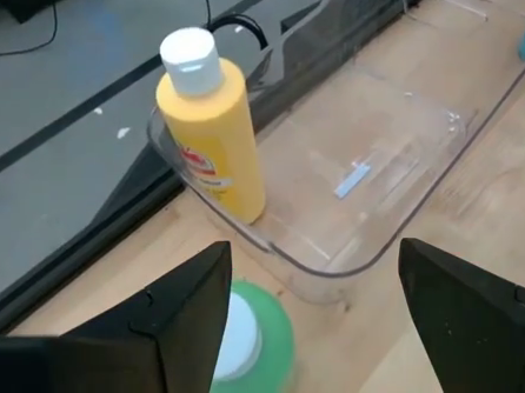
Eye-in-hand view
With the green bottle located at (257, 351) and the yellow bottle located at (201, 98) compared, the object at the greater distance from the fingertips is the yellow bottle.
In image terms, the vertical direction the green bottle located at (257, 351) must move to reach the white cap located at (188, 55) is up.
Side of the gripper the white cap located at (188, 55) is on (as seen in the image): left
toward the green bottle located at (257, 351), the camera-relative depth direction for the white cap located at (188, 55): closer
